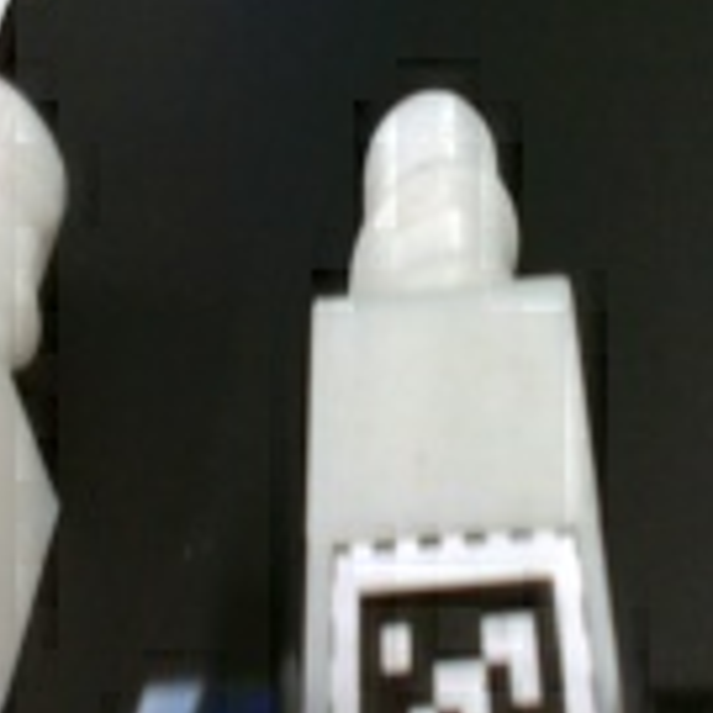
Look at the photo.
1. I want to know how far the surface at x=298, y=256 is from the surface at x=203, y=113. Use millimetres.
approx. 29 millimetres
2. I want to know how far the surface at x=166, y=161 is from the surface at x=55, y=361. Use millimetres.
approx. 29 millimetres
3. I want to know how far the surface at x=557, y=393 is from the surface at x=604, y=351. Use millimetres.
approx. 50 millimetres
4. Between the surface at x=298, y=256 and the surface at x=557, y=393, which is nearer the lens?
the surface at x=557, y=393
5. Along the viewing direction, how far away is the surface at x=604, y=351 (millimetres)?
approx. 132 millimetres
6. ok so the surface at x=182, y=81 and the surface at x=55, y=361, which one is further away from the camera in this shot
the surface at x=182, y=81
